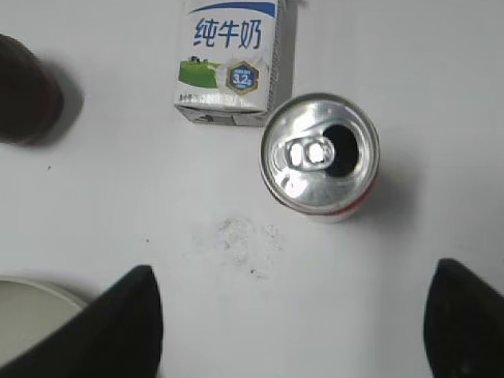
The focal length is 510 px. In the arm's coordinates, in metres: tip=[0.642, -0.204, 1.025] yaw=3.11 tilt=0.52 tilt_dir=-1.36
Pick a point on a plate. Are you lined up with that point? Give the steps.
Plate: pixel (13, 313)
Spot straight below the gripper: (336, 261)
Offset right in the image ~ -0.231 m
Offset up in the image ~ -0.035 m
Image right, in the arm's axes = (cos(yaw), sin(yaw)) = (cos(3.11), sin(3.11)) = (-1.000, 0.032)
Image up, in the arm's axes = (-sin(yaw), cos(yaw)) = (-0.032, -1.000)
Move = offset right * image right + offset up * image up = -0.231 * (-1.000, 0.032) + (-0.035) * (-0.032, -1.000) = (0.232, 0.028) m
Target = tip + move = (0.642, -0.204) + (0.232, 0.028) = (0.874, -0.176) m
Distance to move = sqrt(0.232**2 + 0.028**2) = 0.234 m
Lined up (within 0.02 m)? 0.234 >= 0.02, so no
